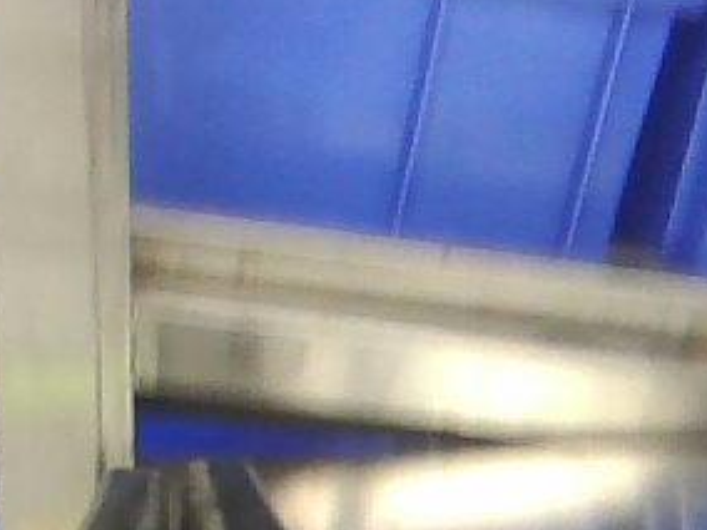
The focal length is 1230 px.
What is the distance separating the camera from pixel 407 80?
0.68 metres

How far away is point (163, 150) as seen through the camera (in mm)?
665

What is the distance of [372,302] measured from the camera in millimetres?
623

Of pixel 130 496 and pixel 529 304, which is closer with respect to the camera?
pixel 130 496

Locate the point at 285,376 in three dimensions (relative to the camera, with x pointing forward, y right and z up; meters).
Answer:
(0.579, -0.032, -0.052)

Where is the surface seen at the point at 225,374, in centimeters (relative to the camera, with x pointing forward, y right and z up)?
(57.2, -5.9, -5.1)

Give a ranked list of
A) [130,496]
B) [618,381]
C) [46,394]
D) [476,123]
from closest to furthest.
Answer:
[130,496] < [46,394] < [618,381] < [476,123]

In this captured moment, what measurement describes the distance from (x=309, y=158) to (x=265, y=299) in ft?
0.39

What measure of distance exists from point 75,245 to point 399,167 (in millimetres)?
228

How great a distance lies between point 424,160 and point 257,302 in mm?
159

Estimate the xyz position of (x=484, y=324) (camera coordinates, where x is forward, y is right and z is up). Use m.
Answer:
(0.627, 0.063, -0.029)

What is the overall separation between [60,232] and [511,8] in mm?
285

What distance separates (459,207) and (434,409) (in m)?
0.15

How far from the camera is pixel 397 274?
2.020ft

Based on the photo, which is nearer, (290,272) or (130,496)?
(130,496)

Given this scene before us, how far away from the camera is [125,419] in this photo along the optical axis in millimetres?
559

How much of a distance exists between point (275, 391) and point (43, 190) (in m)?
0.15

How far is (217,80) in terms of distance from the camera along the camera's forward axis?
25.94 inches

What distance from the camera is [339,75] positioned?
671 millimetres

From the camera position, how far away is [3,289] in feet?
1.73

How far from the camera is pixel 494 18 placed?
2.214ft

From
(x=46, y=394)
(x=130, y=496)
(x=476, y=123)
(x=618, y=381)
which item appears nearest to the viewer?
(x=130, y=496)
